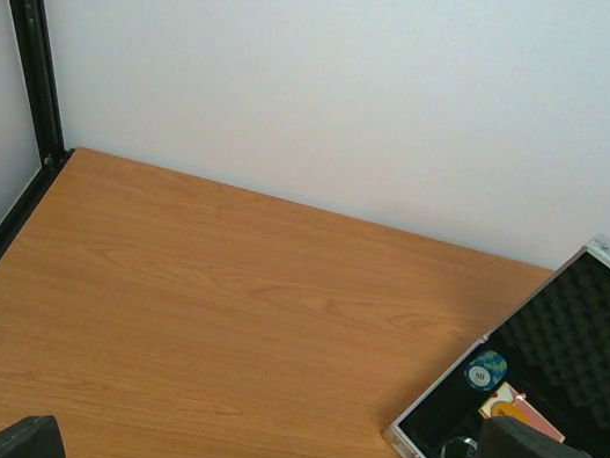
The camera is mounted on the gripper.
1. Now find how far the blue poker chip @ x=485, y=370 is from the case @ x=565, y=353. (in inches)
3.6
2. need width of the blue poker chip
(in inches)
2.2
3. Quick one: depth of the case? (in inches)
20.5
